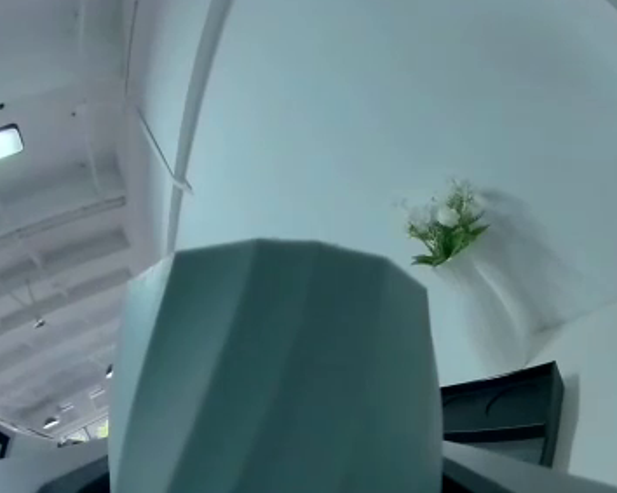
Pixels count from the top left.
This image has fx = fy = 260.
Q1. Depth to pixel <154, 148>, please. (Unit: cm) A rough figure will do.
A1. The camera is 148 cm from pixel <154, 148>.

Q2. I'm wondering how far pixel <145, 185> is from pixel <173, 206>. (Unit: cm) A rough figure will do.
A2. roughly 59 cm

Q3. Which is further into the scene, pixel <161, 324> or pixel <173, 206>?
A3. It would be pixel <173, 206>.

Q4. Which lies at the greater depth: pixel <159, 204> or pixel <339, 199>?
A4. Pixel <159, 204>, it's more distant.

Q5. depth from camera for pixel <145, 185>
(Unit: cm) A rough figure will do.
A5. 189 cm.

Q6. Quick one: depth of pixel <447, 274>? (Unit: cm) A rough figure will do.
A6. Maybe 48 cm.

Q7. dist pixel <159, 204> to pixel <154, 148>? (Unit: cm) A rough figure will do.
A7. Approximately 43 cm.

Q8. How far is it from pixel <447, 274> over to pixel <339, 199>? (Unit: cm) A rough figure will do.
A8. It comes to 35 cm.

